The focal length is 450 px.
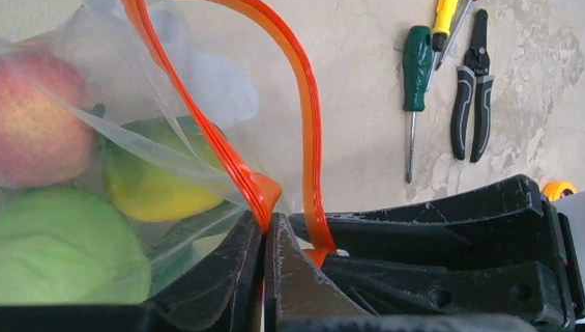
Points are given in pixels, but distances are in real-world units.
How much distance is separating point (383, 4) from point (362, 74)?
7.7cm

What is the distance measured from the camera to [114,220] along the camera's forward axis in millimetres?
230

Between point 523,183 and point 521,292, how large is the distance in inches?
2.05

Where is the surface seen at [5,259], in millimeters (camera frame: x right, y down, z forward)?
(-128, 42, 199)

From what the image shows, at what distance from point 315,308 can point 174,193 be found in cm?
18.4

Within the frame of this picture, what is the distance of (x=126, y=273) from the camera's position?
227 mm

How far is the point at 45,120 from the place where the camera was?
0.211 m

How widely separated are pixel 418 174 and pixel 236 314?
0.430 meters

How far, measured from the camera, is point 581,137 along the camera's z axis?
2.096ft

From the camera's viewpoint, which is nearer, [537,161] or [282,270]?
[282,270]

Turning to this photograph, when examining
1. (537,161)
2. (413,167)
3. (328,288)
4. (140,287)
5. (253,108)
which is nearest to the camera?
(328,288)

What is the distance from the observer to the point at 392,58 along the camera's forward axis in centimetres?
45.4

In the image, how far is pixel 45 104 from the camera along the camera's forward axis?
0.694 feet

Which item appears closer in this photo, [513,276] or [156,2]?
[513,276]

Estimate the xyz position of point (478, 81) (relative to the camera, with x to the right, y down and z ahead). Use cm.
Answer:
(21.6, -9.8, 51.4)

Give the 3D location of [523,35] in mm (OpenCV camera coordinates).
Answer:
(295, -166, 562)

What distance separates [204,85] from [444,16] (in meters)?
0.277

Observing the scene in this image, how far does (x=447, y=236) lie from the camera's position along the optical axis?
0.217 metres

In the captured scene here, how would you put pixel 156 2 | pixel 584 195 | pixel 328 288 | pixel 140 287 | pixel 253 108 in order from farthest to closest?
pixel 253 108
pixel 156 2
pixel 140 287
pixel 584 195
pixel 328 288

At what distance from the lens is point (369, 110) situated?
0.442 m

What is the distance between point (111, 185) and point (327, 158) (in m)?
0.222

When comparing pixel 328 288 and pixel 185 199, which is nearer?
pixel 328 288

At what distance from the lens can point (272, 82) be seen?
38.7 centimetres
